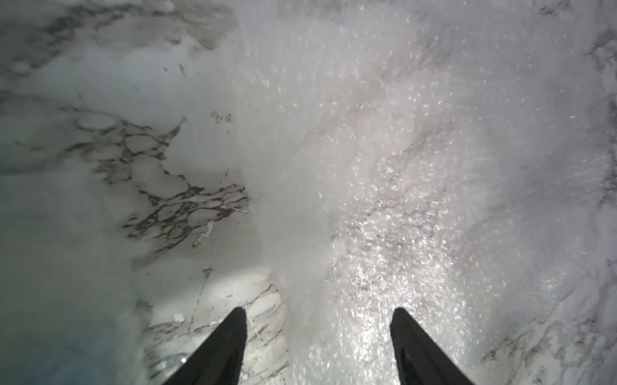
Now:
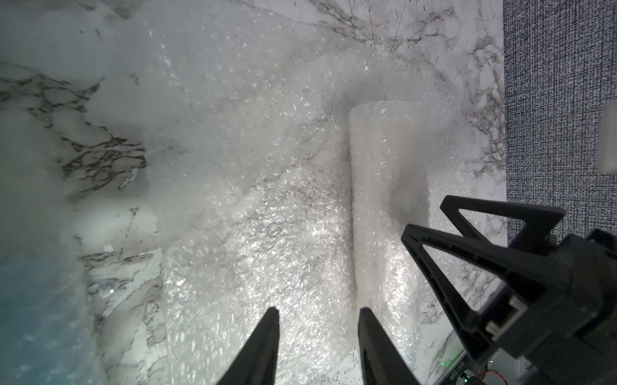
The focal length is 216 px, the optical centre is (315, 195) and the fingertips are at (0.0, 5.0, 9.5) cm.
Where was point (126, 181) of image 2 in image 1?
[200, 237]
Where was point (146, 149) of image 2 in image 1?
[223, 198]
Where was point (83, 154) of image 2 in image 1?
[159, 208]
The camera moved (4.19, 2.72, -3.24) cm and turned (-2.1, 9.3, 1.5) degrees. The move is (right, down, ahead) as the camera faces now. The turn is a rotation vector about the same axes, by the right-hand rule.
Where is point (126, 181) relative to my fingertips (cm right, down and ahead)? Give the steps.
In image 1: (200, 237)
Lens distortion: small
Corrected for the turn = (200, 237) rotated by (2.1, -9.3, -1.5) degrees = (153, 237)
Disparity in y = 237 - 181 = 56 px
Pixels from centre = 237 - 195 = 42 px
Depth = (focal length * move down - pixels from centre * move ahead) / disparity = (216 * 2.72 - 42 * (-3.24)) / 56 = (587.52 - (-136.08)) / 56 = 723.6 / 56 = 12.9 cm
Right of the camera = (x - centre x) * depth / focal length = (126 - 315) * 12.9 / 216 = -11.3 cm
Down from the camera = (y - centre y) * depth / focal length = (181 - 195) * 12.9 / 216 = -0.8 cm
Offset = (right, down, depth) - fingertips = (-11.3, -0.8, 12.9) - (0.0, 5.0, 9.5) = (-11.3, -5.8, 3.4) cm
Between the fingers? no
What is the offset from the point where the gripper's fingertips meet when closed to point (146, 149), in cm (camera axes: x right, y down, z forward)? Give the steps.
In image 1: (223, 198)
Lens distortion: small
Corrected for the turn = (223, 198) rotated by (2.1, -9.3, -1.5) degrees = (178, 193)
Disparity in y = 193 - 149 = 44 px
Pixels from centre = 193 - 195 = -2 px
Depth = (focal length * move down - pixels from centre * move ahead) / disparity = (216 * 2.72 - (-2) * (-3.24)) / 44 = (587.52 - 6.48) / 44 = 581.04 / 44 = 13.2 cm
Right of the camera = (x - centre x) * depth / focal length = (146 - 315) * 13.2 / 216 = -10.3 cm
Down from the camera = (y - centre y) * depth / focal length = (149 - 195) * 13.2 / 216 = -2.8 cm
Offset = (right, down, depth) - fingertips = (-10.3, -2.8, 13.2) - (0.0, 5.0, 9.5) = (-10.3, -7.8, 3.7) cm
Between the fingers? no
